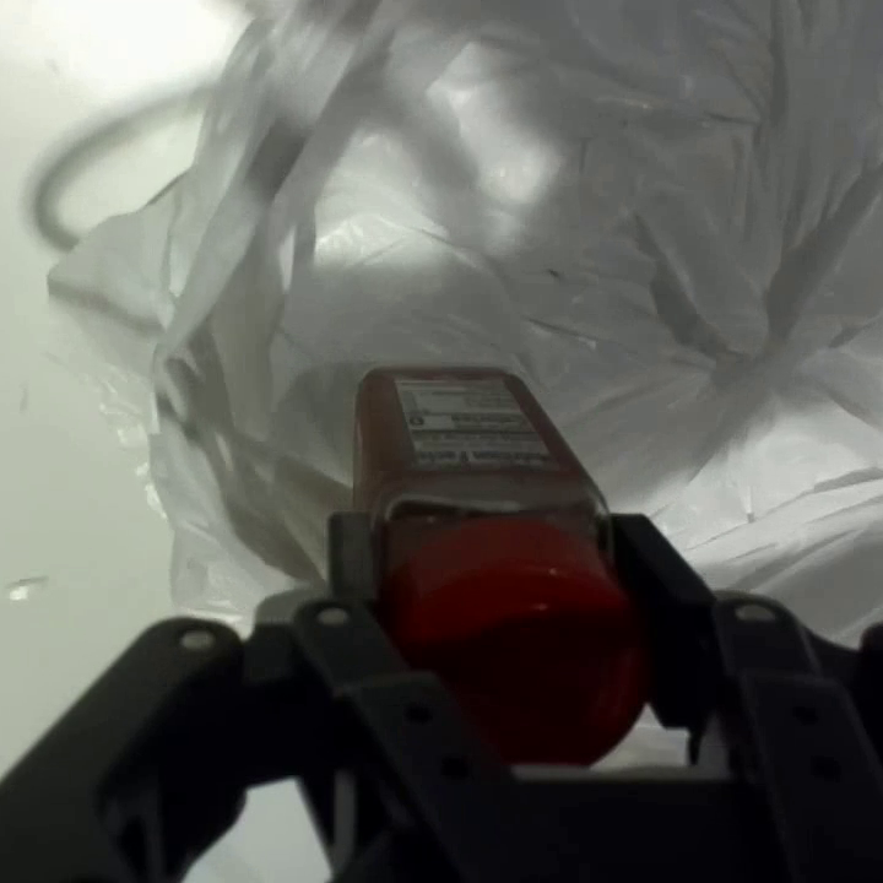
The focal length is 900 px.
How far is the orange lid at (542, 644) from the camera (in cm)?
13.8
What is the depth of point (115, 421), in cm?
28.2
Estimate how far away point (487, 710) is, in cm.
13.7
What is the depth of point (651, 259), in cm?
22.5
